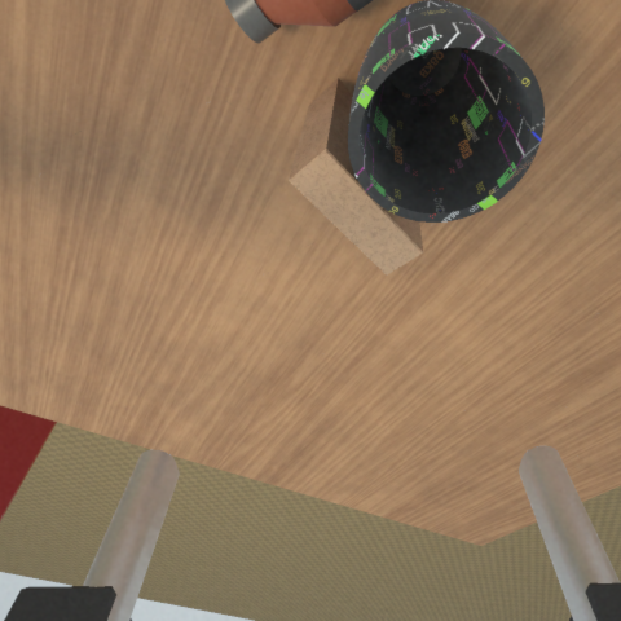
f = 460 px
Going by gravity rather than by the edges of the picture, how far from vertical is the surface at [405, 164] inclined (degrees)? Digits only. 3
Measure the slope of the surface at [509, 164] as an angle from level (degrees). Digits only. 89
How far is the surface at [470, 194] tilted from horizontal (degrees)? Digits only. 90
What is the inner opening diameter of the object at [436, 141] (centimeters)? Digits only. 6.8
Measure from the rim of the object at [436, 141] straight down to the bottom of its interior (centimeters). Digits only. 11.5
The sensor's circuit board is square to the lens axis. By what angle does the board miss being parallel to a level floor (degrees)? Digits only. 44
